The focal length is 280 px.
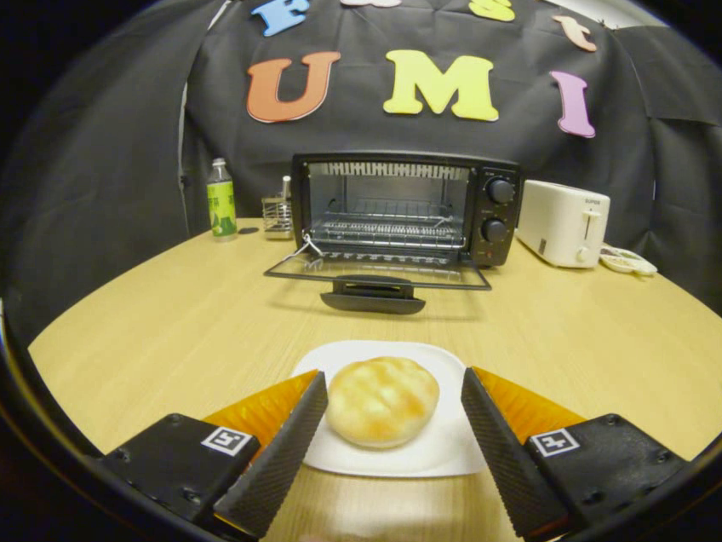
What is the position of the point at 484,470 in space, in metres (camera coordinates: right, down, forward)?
(0.068, 0.139, 0.113)

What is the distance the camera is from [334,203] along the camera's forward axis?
1.763 ft

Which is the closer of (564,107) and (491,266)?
(491,266)

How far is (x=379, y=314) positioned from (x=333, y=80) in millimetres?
803

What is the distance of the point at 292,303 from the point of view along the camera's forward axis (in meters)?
0.334

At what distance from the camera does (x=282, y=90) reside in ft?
2.193

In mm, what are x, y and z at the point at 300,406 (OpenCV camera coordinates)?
(-28, 67, 106)

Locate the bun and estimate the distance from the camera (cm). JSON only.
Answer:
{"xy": [382, 400], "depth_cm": 13.5}

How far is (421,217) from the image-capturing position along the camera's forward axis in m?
0.552

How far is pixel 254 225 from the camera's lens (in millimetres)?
712

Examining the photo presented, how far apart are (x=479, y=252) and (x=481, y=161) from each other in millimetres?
154

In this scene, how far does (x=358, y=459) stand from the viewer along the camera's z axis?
0.430 ft

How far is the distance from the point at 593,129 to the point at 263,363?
1.116 m

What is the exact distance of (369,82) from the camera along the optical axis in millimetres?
651

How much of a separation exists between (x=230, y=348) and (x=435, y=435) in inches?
8.13

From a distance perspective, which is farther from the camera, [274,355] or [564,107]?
[564,107]

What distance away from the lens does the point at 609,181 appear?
62.3cm

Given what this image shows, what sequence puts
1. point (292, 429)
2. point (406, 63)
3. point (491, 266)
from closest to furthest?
1. point (292, 429)
2. point (491, 266)
3. point (406, 63)
